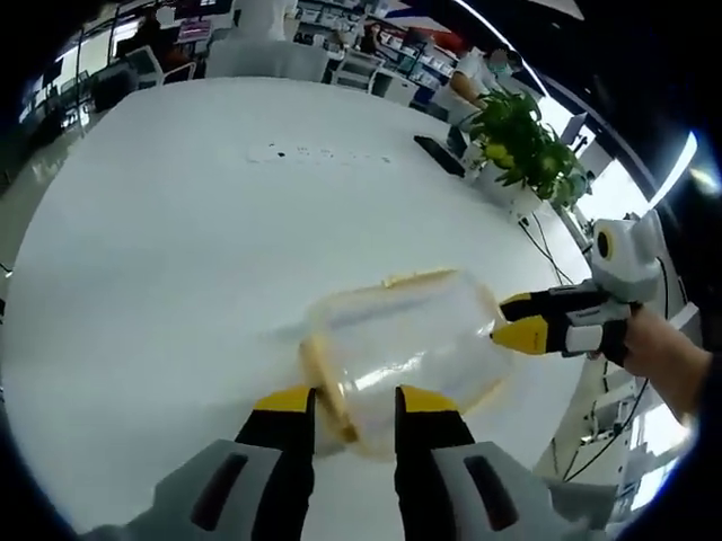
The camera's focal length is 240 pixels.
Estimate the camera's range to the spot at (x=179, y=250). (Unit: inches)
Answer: 7.4 in
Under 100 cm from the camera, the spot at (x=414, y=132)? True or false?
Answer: true
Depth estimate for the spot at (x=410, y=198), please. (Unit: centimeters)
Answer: 37.7 cm
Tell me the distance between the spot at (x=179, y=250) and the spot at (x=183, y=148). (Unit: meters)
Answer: 0.214 m
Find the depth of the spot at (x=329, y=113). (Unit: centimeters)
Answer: 48.1 cm
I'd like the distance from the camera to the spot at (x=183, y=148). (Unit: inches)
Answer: 10.1 in
